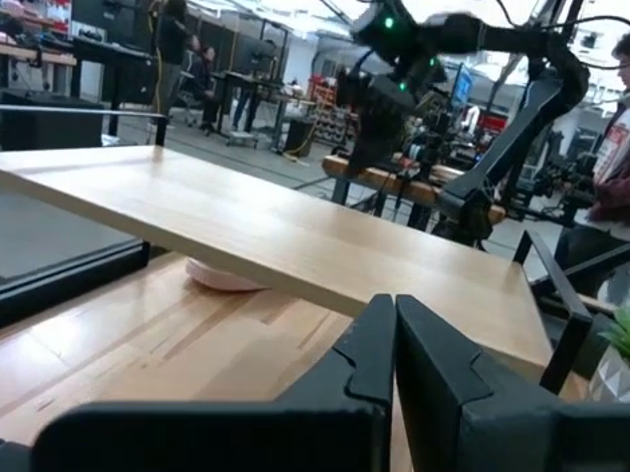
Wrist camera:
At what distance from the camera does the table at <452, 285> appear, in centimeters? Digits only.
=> 29.6
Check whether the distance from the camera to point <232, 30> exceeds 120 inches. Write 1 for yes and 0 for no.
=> 1
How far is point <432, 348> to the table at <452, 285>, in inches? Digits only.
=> 9.3
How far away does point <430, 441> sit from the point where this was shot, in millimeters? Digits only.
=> 72
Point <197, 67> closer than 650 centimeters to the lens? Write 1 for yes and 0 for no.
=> 1
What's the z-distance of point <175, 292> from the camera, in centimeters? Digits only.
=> 50.1
